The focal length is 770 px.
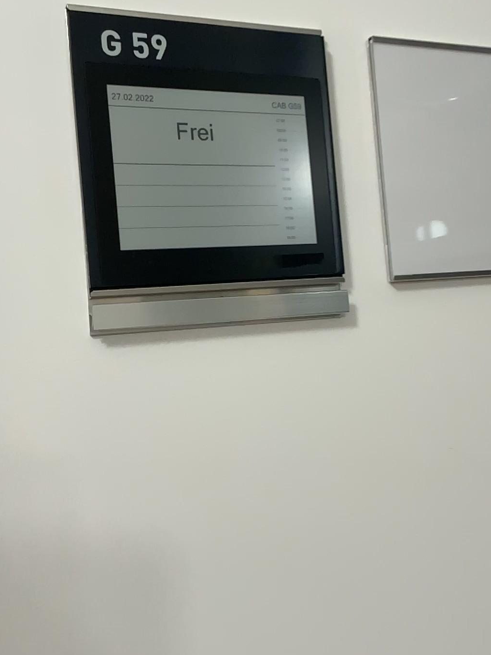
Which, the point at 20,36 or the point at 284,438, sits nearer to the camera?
the point at 20,36

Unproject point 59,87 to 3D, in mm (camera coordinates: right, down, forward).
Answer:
(-134, -173, 555)

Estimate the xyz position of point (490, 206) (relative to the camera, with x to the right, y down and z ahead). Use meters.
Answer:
(0.23, -0.11, 0.71)

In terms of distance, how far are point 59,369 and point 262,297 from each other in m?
0.16

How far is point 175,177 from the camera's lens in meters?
0.58

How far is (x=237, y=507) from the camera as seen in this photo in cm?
60

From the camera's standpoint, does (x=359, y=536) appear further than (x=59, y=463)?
Yes

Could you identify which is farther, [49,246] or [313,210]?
[313,210]

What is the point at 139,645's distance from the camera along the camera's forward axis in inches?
22.1

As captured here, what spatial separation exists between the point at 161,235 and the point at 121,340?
83 millimetres

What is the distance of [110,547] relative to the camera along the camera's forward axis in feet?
1.83

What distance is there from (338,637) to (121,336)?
30 centimetres

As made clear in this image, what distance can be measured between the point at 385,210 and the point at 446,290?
0.30ft

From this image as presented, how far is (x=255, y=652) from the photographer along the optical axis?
602 mm

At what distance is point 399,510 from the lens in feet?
2.16

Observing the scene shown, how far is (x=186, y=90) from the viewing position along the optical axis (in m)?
0.58

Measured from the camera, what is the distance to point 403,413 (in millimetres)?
665

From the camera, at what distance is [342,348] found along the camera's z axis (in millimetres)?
642

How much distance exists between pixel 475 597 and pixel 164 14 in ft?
1.83

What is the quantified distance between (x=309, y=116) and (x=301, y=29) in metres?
0.08

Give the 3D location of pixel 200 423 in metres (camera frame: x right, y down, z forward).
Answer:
(-0.03, 0.07, 0.59)
